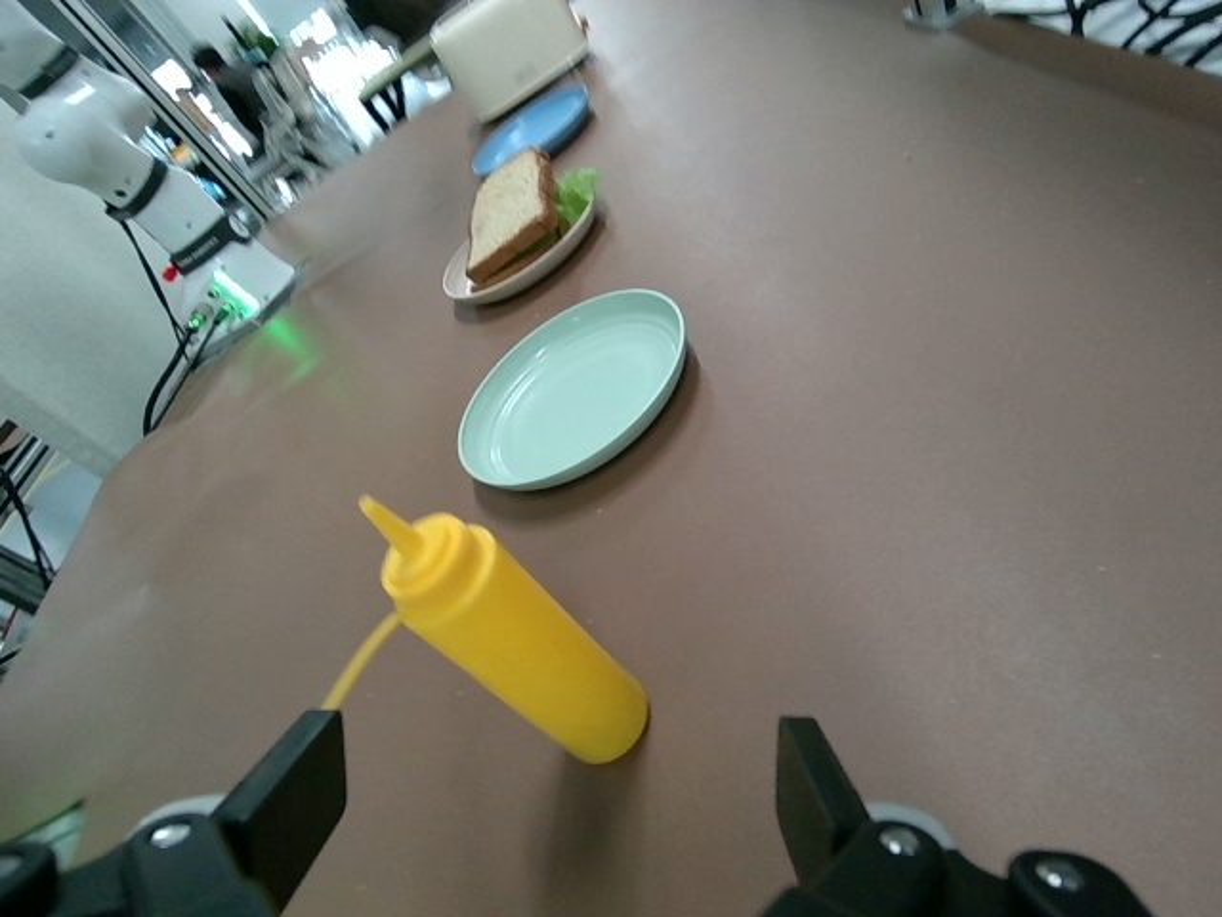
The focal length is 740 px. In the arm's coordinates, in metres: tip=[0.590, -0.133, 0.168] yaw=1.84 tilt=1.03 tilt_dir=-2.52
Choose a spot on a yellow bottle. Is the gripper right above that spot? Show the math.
Yellow bottle: at (461, 591)
Going straight down, the gripper lands: below the image
Offset right in the image ≈ -0.072 m
Offset up in the image ≈ 0.087 m
Image right, in the arm's axes = (cos(yaw), sin(yaw)) = (cos(1.84), sin(1.84)) = (-0.266, 0.964)
Image up, in the arm's axes = (-sin(yaw), cos(yaw)) = (-0.964, -0.266)
Move = offset right * image right + offset up * image up = -0.072 * (-0.266, 0.964) + 0.087 * (-0.964, -0.266) = (-0.065, -0.093) m
Target = tip + move = (0.590, -0.133) + (-0.065, -0.093) = (0.525, -0.226) m
Distance to move = sqrt((-0.065)^2 + (-0.093)^2) = 0.113 m
Lined up (within 0.02 m)? 0.113 >= 0.02, so no
